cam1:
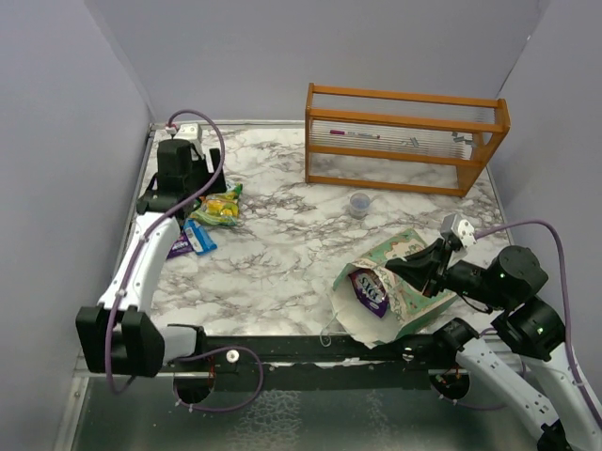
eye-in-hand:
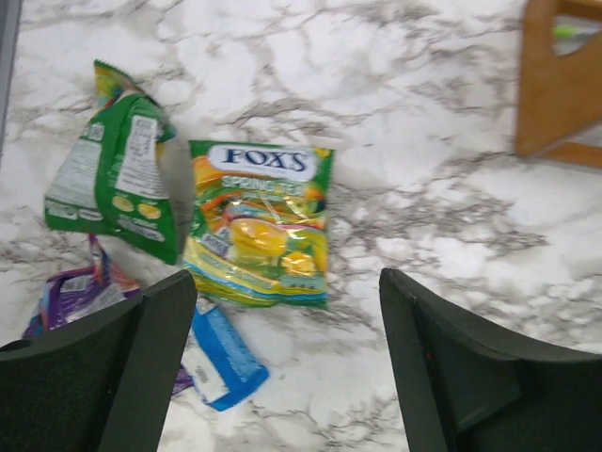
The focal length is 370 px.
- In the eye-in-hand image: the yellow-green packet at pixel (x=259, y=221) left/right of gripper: left
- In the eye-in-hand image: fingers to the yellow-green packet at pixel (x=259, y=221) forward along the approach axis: 5.1 inches
